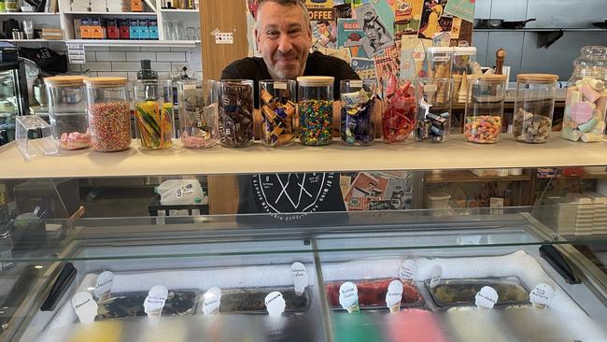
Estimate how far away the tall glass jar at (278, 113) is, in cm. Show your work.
Edge pixels: (278, 81), (278, 146)
Real size ≈ 16.8 cm
Size in the image = 146 - 81 = 65 px
Focal length ≈ 470 px
Depth = focal length · real size / size in the image = 470 · 16.8 / 65 = 121.5 cm
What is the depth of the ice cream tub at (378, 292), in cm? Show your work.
Edge pixels: (326, 293), (418, 291)
Real size ≈ 23.8 cm
Size in the image = √((418 - 326)² + (293 - 291)²) = 92 px
Depth = focal length · real size / size in the image = 470 · 23.8 / 92 = 121.6 cm
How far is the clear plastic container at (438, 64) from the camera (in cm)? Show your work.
Edge pixels: (438, 46), (438, 78)
Real size ≈ 17.9 cm
Size in the image = 78 - 46 = 32 px
Depth = focal length · real size / size in the image = 470 · 17.9 / 32 = 262.9 cm
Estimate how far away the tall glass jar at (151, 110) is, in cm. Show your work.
Edge pixels: (152, 79), (155, 150)
Real size ≈ 17.7 cm
Size in the image = √((155 - 152)² + (150 - 79)²) = 71 px
Depth = focal length · real size / size in the image = 470 · 17.7 / 71 = 117.2 cm
